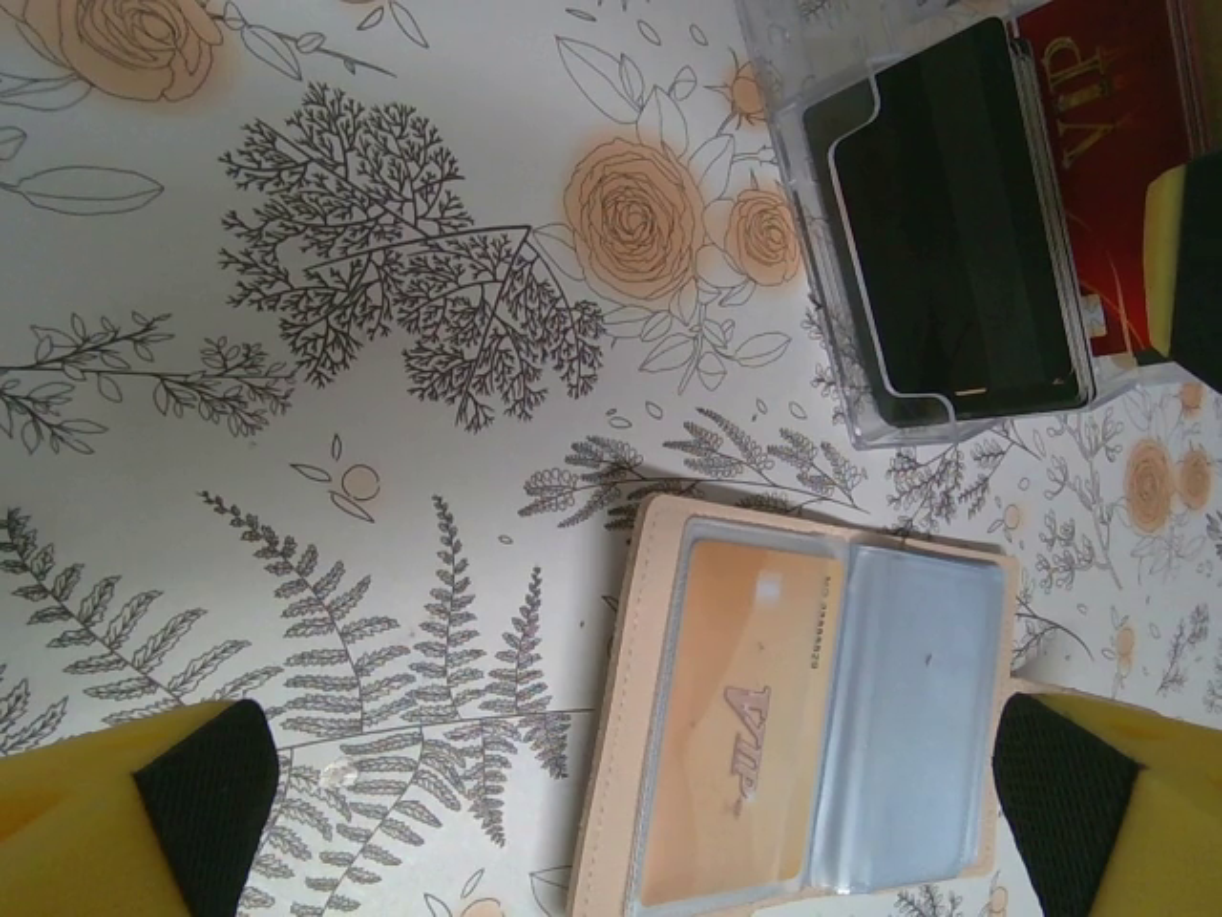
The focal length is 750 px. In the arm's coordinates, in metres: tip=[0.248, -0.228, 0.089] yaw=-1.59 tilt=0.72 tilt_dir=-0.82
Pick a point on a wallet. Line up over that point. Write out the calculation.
Wallet: at (621, 767)
Spot straight below the gripper: (441, 632)
Offset right in the image ≈ 0.040 m
Offset up in the image ≈ -0.034 m
Image right, in the arm's axes = (cos(yaw), sin(yaw)) = (cos(-1.59), sin(-1.59)) = (-0.019, -1.000)
Image up, in the arm's axes = (-sin(yaw), cos(yaw)) = (1.000, -0.019)
Move = offset right × image right + offset up × image up = 0.040 × (-0.019, -1.000) + (-0.034) × (1.000, -0.019) = (-0.035, -0.039) m
Target = tip + move = (0.248, -0.228) + (-0.035, -0.039) = (0.213, -0.267) m
Distance to move = √((-0.035)² + (-0.039)²) = 0.052 m
Already lined up (within 0.02 m)? 0.052 ≥ 0.02, so no
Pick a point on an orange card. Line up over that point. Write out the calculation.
Orange card: at (736, 726)
Spot straight below the gripper: (441, 632)
Offset right in the image ≈ 0.073 m
Offset up in the image ≈ -0.031 m
Image right, in the arm's axes = (cos(yaw), sin(yaw)) = (cos(-1.59), sin(-1.59)) = (-0.019, -1.000)
Image up, in the arm's axes = (-sin(yaw), cos(yaw)) = (1.000, -0.019)
Move = offset right × image right + offset up × image up = 0.073 × (-0.019, -1.000) + (-0.031) × (1.000, -0.019) = (-0.032, -0.072) m
Target = tip + move = (0.248, -0.228) + (-0.032, -0.072) = (0.216, -0.300) m
Distance to move = √((-0.032)² + (-0.072)²) = 0.079 m
Already lined up (within 0.02 m)? 0.079 ≥ 0.02, so no
